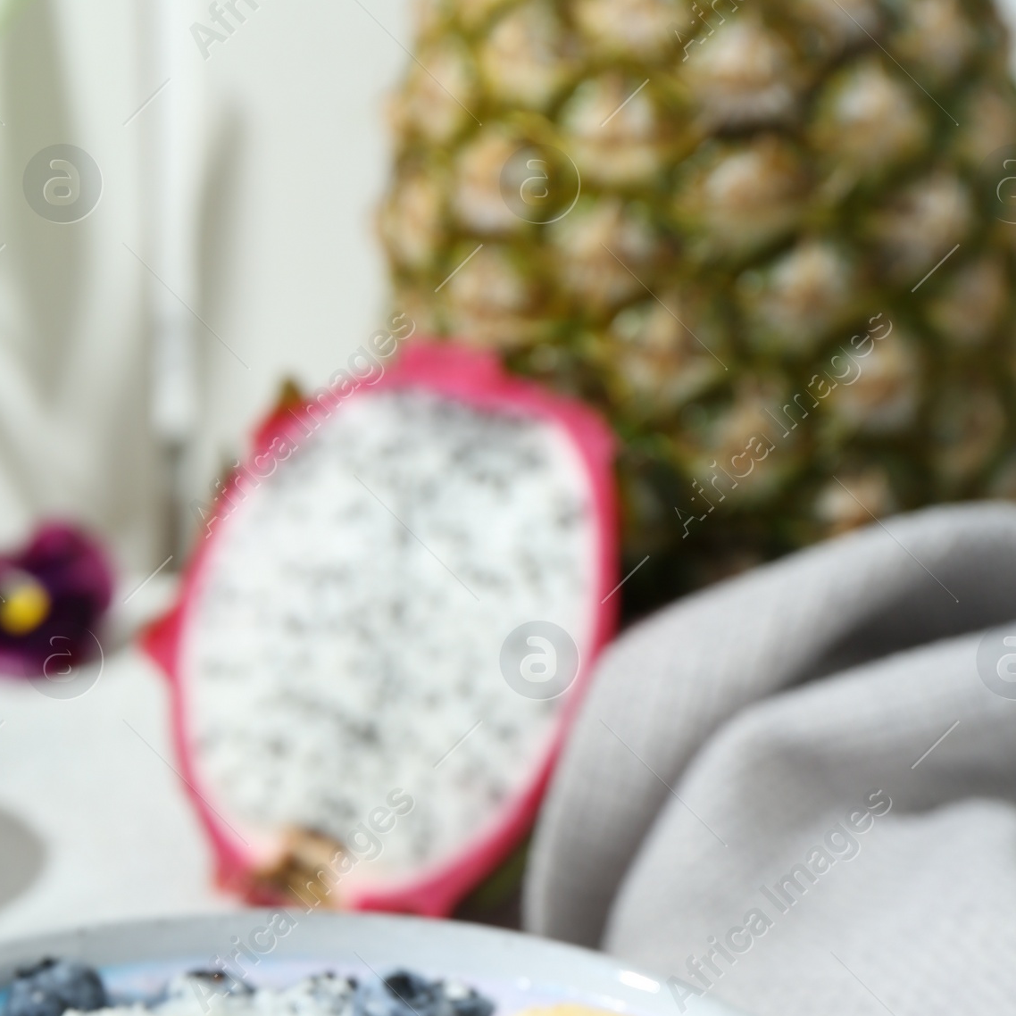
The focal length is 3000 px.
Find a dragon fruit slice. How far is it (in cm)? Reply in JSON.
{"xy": [389, 634], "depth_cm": 52.0}
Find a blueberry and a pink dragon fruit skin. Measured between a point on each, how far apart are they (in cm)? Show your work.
Blueberry: at (417, 1011), depth ≈ 39.3 cm
Pink dragon fruit skin: at (584, 628), depth ≈ 49.7 cm
Offset in the image plane ≈ 6.7 cm
Depth offset = 49.7 - 39.3 = 10.4 cm
Distance = sqrt(offset in the image plane^2 + depth offset^2) = sqrt(6.7^2 + 10.4^2) = 12.4 cm
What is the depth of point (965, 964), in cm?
41.1
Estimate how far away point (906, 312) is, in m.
0.52
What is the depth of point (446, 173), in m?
0.54
